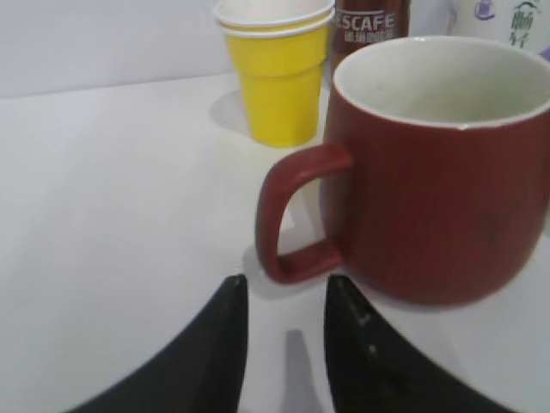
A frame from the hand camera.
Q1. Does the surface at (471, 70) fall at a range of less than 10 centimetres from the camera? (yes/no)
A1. No

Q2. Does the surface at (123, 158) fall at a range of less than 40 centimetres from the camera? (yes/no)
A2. Yes

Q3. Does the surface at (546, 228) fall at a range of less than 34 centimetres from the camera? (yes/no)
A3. Yes

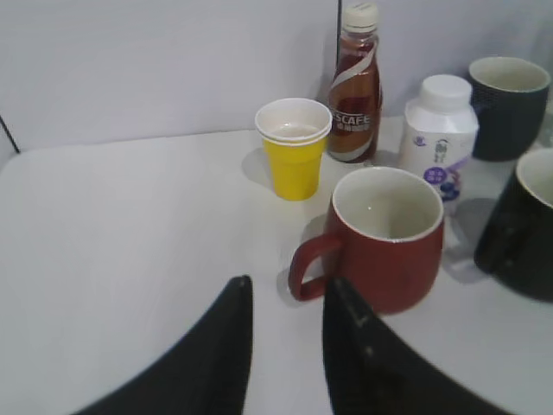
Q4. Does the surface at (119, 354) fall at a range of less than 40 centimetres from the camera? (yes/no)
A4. Yes

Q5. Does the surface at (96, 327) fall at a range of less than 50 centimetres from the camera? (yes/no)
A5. Yes

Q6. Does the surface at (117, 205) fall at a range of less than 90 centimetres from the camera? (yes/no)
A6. Yes

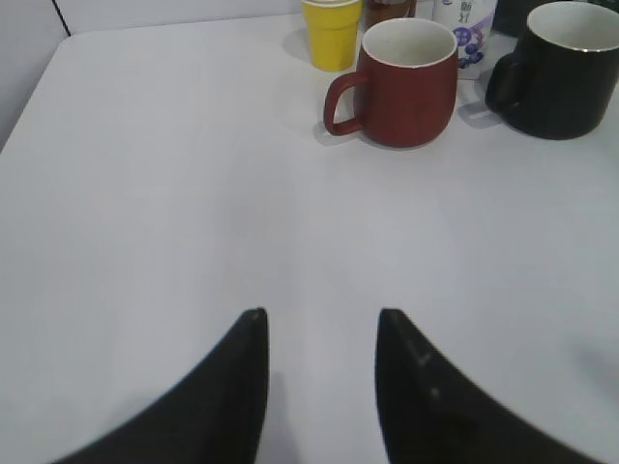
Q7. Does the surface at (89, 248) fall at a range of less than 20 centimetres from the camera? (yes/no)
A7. No

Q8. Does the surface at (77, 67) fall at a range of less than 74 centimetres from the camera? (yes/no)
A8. Yes

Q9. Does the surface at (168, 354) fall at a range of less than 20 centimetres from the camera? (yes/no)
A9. No

